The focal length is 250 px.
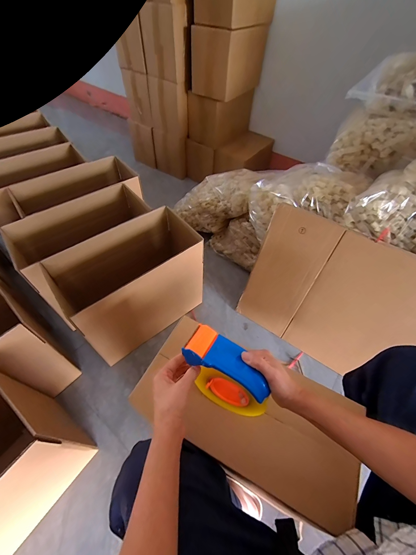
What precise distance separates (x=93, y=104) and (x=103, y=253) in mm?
2007

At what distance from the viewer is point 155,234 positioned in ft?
3.015

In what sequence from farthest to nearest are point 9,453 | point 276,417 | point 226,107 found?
point 226,107 → point 9,453 → point 276,417

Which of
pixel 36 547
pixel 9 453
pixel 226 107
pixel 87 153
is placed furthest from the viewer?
pixel 87 153

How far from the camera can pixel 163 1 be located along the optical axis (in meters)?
0.994

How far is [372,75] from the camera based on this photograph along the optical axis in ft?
2.708

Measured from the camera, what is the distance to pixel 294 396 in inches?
14.93

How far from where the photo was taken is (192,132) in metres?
1.358

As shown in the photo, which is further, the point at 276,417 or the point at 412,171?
the point at 412,171

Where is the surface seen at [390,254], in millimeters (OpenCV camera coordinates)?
(469, -60, 631)

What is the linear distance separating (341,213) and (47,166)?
46.79 inches

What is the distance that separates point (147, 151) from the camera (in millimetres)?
1580

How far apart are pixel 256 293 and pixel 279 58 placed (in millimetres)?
1525

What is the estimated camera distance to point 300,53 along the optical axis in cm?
135.6

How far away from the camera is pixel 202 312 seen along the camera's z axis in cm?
99.0

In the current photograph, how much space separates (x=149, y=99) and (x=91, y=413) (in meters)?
1.496

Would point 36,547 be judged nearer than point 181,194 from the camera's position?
Yes

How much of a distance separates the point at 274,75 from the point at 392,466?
6.661 ft

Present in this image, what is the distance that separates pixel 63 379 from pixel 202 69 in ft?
4.561

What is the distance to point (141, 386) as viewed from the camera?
48.6cm

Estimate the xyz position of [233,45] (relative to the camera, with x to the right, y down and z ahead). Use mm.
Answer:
(103, -956, 1009)

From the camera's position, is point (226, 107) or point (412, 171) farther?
point (226, 107)

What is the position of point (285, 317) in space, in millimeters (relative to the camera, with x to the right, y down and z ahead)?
(286, 148, 899)
